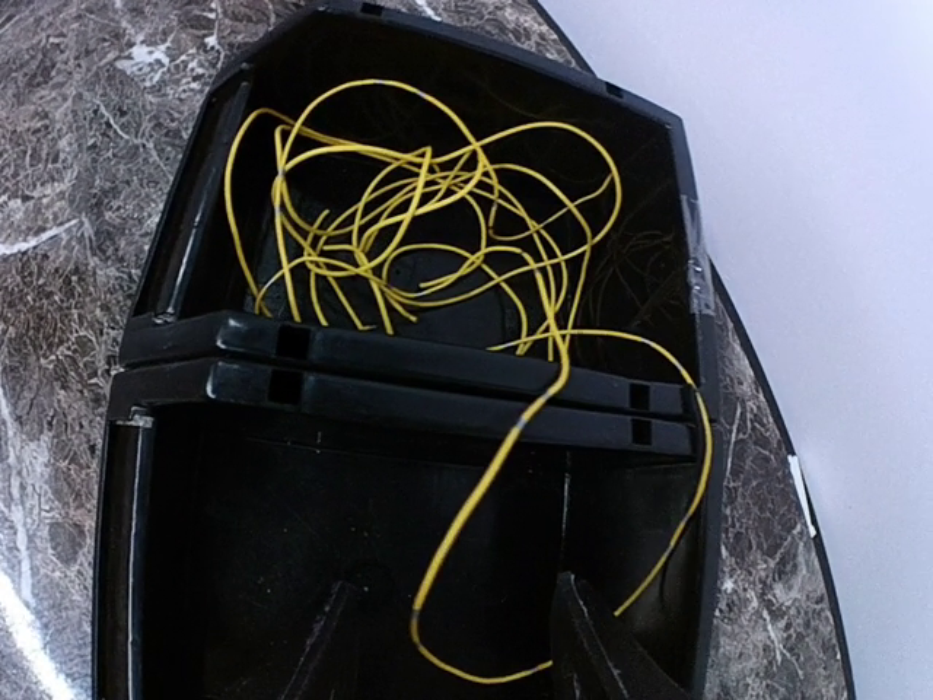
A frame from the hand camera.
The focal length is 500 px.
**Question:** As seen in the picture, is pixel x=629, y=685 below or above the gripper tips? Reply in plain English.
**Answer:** Pixel x=629, y=685 appears below the gripper tips in the picture.

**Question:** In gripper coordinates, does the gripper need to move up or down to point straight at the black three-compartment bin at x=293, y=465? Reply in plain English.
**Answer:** For pointing at the black three-compartment bin at x=293, y=465, the required vertical shift in the gripper frame is down.

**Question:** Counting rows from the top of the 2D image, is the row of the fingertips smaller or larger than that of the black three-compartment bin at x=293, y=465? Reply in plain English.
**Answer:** The row number is larger for the fingertips.

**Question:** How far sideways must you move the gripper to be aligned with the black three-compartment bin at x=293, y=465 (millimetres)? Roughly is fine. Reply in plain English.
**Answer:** The arm's lateral step to align the jaws with the black three-compartment bin at x=293, y=465 is 56 mm to the left.

